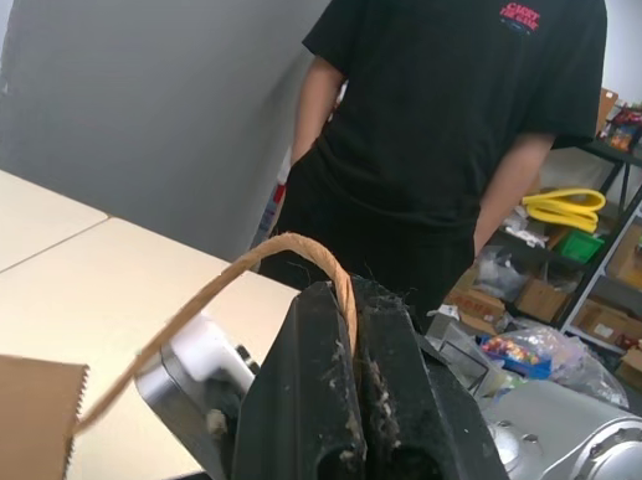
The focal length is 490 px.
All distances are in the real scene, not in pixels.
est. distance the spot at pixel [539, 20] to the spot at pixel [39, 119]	899mm
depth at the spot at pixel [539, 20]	820mm
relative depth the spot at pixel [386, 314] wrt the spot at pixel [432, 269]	-825mm
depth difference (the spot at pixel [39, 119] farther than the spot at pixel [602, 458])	727mm
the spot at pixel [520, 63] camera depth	831mm
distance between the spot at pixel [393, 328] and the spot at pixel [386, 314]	3mm
